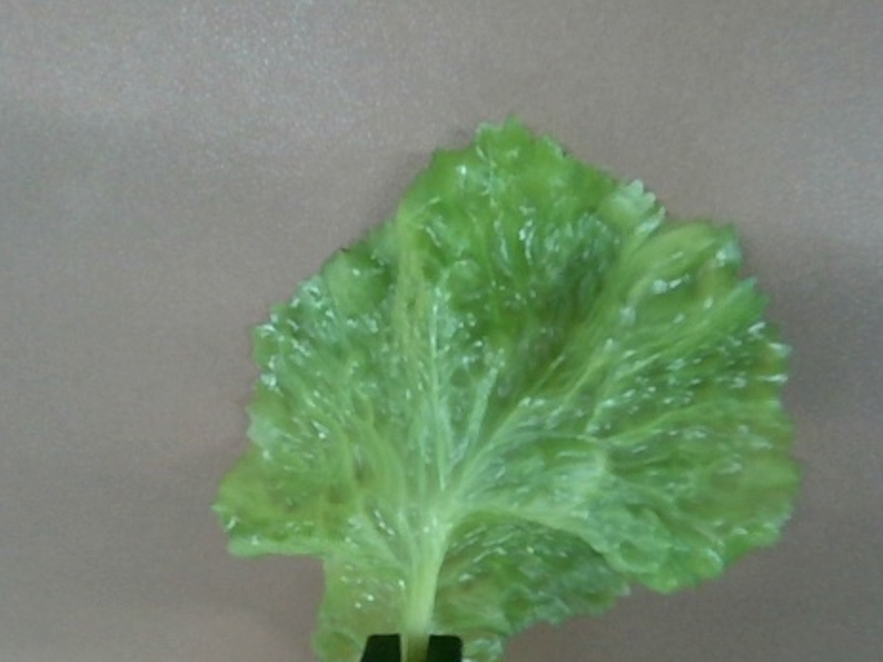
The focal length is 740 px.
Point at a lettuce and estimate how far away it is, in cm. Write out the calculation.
Location: (517, 418)
Edges: (321, 607), (731, 231)
Size in pixels = sqrt((731 - 321)^2 + (607 - 231)^2) = 556 px
Real size ≈ 13.0 cm
Depth = focal length * real size / size in pixels = 740 * 13.0 / 556 = 17.3 cm
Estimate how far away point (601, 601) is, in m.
0.182
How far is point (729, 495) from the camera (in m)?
0.166
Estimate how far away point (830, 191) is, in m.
0.158
